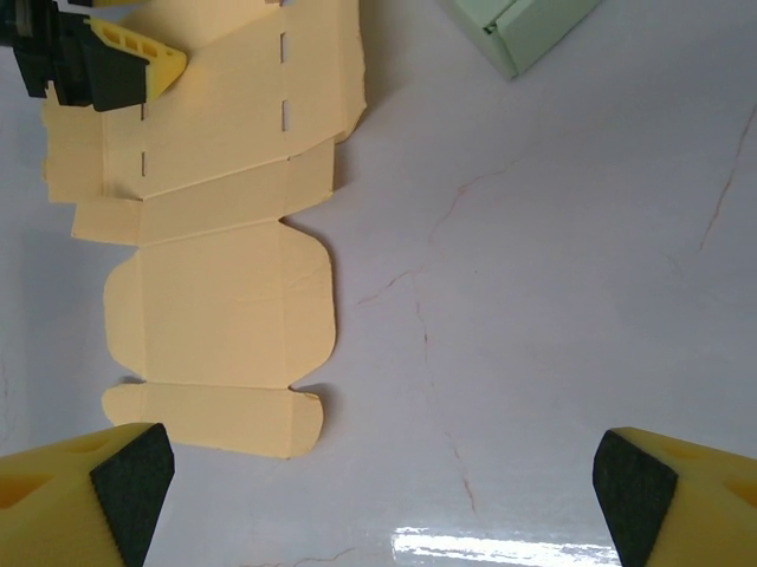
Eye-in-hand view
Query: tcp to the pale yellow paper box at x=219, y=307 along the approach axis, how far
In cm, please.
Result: Around 20 cm.
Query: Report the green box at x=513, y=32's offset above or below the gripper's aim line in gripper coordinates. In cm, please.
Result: Up 8 cm.
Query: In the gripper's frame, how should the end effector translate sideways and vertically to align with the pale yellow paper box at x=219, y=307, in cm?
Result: Left 11 cm, then down 8 cm.
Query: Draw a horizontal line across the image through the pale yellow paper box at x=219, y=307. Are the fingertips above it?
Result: No.
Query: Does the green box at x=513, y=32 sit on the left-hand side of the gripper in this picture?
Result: No.
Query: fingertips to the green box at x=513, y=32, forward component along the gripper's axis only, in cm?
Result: Around 15 cm.
